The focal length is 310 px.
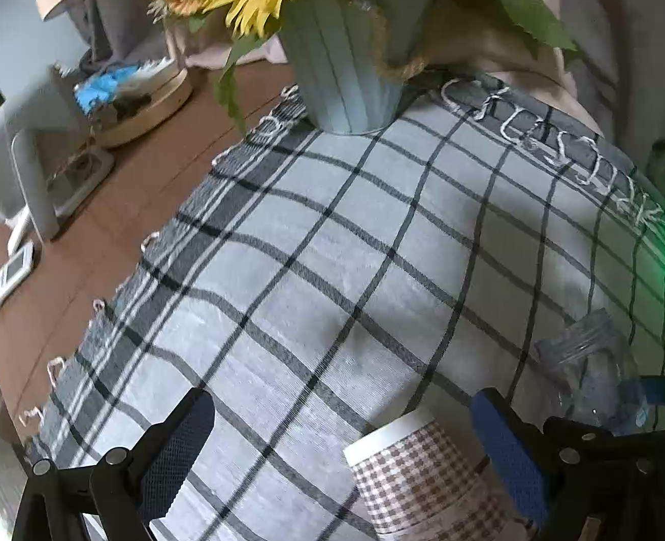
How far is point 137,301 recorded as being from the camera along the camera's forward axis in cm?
21.8

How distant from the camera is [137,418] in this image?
175 mm

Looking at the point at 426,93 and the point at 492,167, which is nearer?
the point at 492,167

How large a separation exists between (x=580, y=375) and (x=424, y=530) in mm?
170

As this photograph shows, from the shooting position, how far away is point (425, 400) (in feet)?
0.57

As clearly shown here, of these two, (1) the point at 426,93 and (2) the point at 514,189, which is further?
(1) the point at 426,93

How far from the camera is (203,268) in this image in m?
0.23

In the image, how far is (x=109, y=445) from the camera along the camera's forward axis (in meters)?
0.16

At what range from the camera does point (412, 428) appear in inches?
4.97

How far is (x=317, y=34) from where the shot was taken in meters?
0.19

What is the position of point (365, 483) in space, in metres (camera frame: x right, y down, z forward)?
(0.015, 0.099, 0.121)

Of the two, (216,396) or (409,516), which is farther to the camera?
(216,396)

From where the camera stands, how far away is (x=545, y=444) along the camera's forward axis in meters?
0.06

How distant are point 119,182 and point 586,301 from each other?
0.50m

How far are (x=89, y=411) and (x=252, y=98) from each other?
1.293 ft

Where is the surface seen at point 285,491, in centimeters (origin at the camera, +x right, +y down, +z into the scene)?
(-3.0, 13.2, 15.1)

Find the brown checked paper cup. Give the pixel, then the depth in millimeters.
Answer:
[432,501], 101 millimeters

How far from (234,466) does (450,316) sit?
0.569ft
